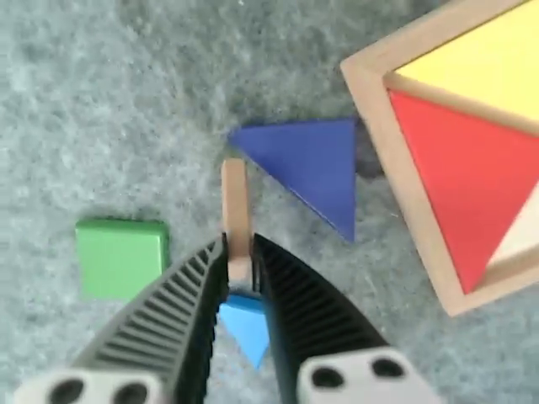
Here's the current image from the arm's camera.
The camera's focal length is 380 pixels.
After a 90-degree counterclockwise rotation of the image, is the light blue triangle at pixel (242,313) positioned below or above the green square? Answer in JSON.
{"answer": "above"}

In a selfie-style mirrored version of this photo, is the green square on the left side? Answer in JSON.
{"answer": "no"}

Measuring distance in pixels from the image's bottom edge, which of the small triangle at pixel (309,156) or the green square is farther? Answer in JSON.
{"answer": "the small triangle"}

Which of the small triangle at pixel (309,156) or the green square sits with a smaller gap to the image's upper border? Answer in JSON.
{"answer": "the small triangle"}

